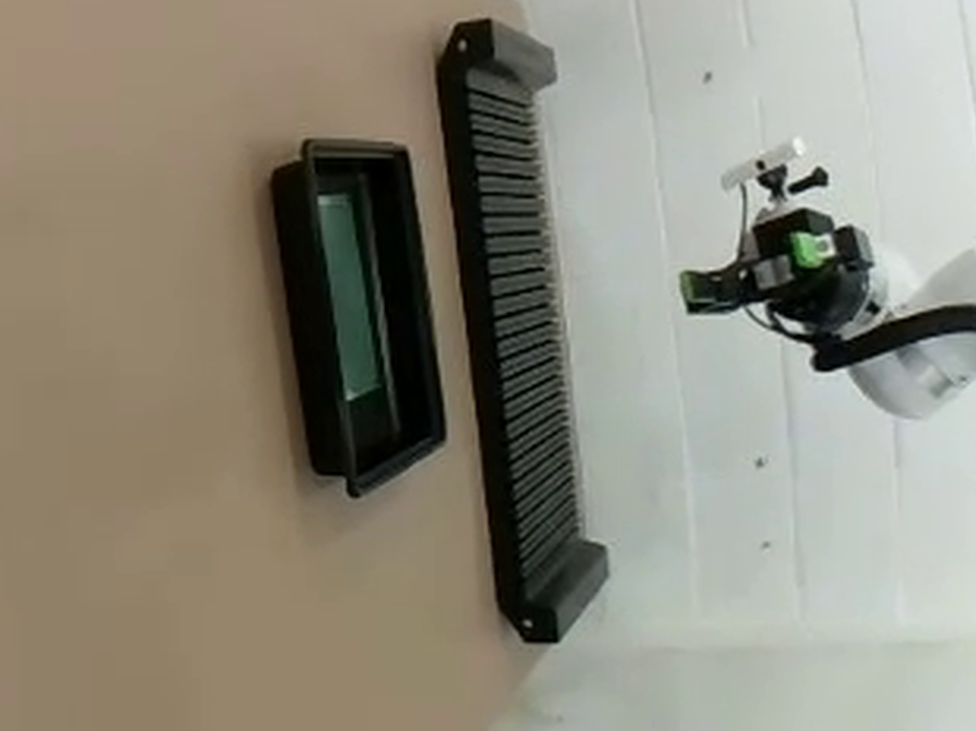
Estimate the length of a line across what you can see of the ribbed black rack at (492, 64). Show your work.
Real size ≈ 46.6 cm
Edges: (491, 23), (555, 641)
Size in pixels = sqrt((555 - 491)^2 + (641 - 23)^2) = 621 px
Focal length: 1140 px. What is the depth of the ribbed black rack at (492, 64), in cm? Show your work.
Depth = focal length * real size / size in pixels = 1140 * 46.6 / 621 = 85.5 cm
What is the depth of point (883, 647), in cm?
192.4
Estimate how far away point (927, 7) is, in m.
1.682
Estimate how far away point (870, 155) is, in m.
1.776
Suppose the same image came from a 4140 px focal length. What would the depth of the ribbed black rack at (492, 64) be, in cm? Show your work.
Depth = focal length * real size / size in pixels = 4140 * 46.6 / 621 = 310.7 cm
